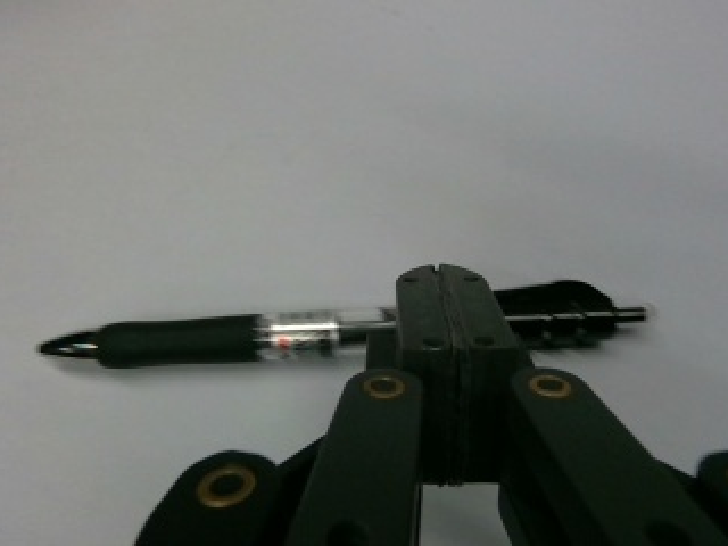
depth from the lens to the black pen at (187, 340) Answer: 0.121 meters.
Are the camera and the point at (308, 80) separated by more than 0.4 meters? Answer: No.
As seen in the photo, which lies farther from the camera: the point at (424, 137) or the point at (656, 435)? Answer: The point at (424, 137).
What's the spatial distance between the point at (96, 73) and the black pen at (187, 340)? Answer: 0.113 meters.
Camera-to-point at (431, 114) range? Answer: 0.158 meters.
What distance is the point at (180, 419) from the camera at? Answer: 0.121 meters.
